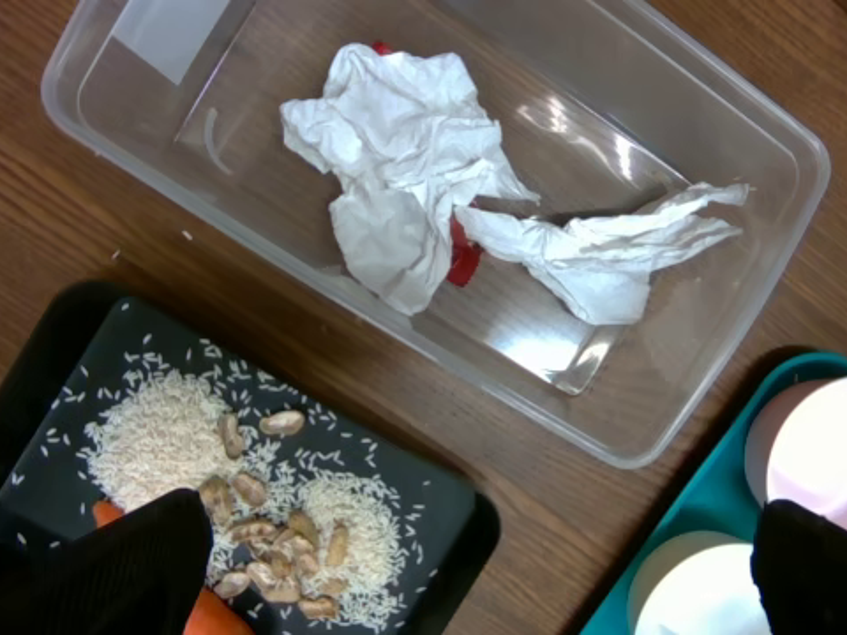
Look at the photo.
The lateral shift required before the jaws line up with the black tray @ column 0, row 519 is 281 mm to the left.
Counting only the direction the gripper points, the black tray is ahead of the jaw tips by 174 mm.
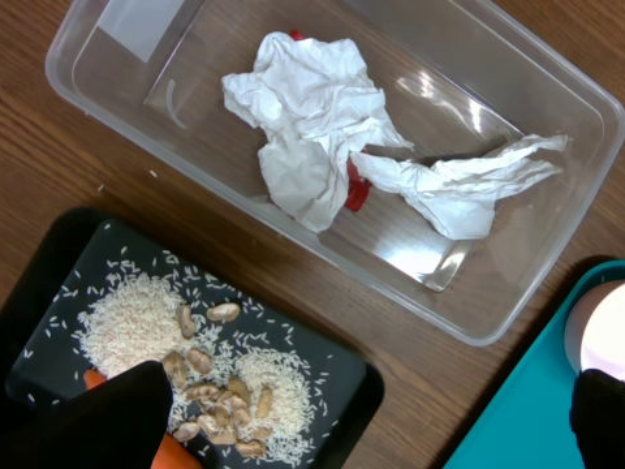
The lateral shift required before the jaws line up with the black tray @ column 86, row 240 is 224 mm to the left.
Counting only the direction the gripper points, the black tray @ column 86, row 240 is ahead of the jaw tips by 221 mm.
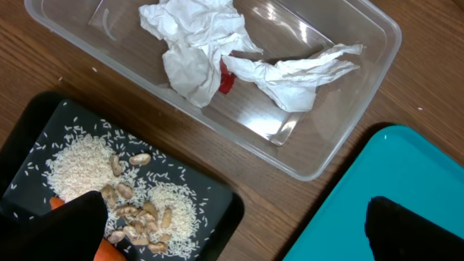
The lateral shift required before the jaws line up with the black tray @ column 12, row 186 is 273 mm to the left.
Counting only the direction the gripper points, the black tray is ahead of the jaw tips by 182 mm.
